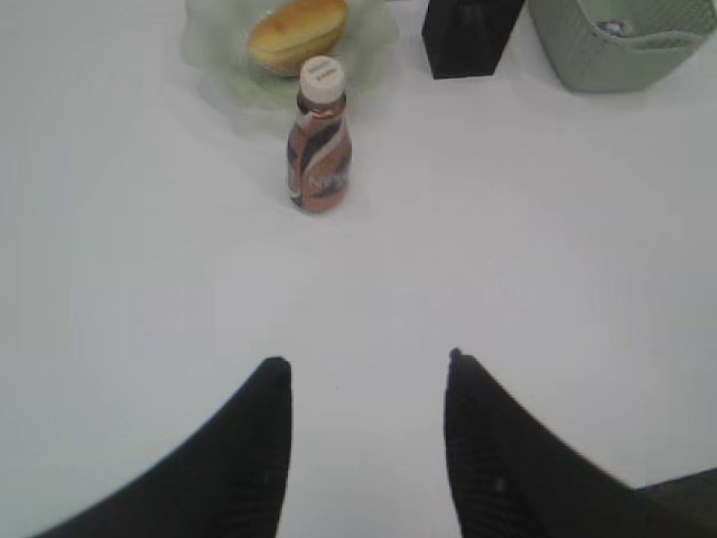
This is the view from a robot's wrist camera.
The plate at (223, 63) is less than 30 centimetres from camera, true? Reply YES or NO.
NO
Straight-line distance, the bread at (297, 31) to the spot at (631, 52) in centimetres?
33.0 centimetres
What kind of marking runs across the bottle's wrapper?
Slanted, lighter bands
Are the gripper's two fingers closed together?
No, they're apart.
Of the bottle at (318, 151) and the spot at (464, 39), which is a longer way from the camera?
the spot at (464, 39)
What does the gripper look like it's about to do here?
It seems to be getting ready to pick up something from the white table.
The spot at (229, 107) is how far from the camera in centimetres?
58.2 centimetres
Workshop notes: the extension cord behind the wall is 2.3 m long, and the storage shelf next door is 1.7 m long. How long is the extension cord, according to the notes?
2.3 m
